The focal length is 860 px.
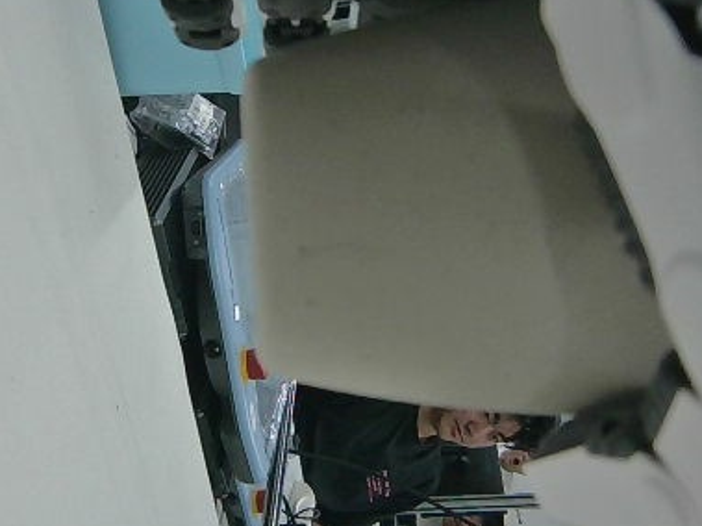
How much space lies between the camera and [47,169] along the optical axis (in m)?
0.44

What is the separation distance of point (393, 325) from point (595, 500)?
3.6 centimetres

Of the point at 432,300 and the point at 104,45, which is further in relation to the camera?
the point at 104,45

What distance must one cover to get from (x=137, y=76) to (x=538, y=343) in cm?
49.2

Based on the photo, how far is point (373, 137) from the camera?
11.2 cm

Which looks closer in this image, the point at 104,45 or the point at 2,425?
the point at 2,425

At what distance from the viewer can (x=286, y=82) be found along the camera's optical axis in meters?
0.12

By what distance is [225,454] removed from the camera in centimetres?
80.2

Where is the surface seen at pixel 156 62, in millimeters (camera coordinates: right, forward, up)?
(-128, 549, 132)

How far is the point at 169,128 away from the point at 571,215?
2.417 ft

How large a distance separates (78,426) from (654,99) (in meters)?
0.43

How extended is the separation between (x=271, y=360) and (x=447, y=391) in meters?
0.03

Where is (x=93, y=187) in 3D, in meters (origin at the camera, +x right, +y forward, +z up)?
(-0.154, 0.502, 0.045)

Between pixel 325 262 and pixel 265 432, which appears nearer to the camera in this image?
pixel 325 262

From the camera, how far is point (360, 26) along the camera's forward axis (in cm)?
12.2

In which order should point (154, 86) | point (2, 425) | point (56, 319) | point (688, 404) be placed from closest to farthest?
point (688, 404) < point (2, 425) < point (56, 319) < point (154, 86)

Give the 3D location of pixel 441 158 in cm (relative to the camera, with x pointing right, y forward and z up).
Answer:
(1.1, 10.8, 1.3)

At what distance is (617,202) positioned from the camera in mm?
96

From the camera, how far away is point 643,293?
0.350 ft

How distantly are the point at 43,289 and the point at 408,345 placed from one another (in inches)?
13.93

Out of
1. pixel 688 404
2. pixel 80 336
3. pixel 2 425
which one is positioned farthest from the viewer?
pixel 80 336

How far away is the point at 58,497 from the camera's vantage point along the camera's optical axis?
43.4 cm

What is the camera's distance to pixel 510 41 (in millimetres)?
107
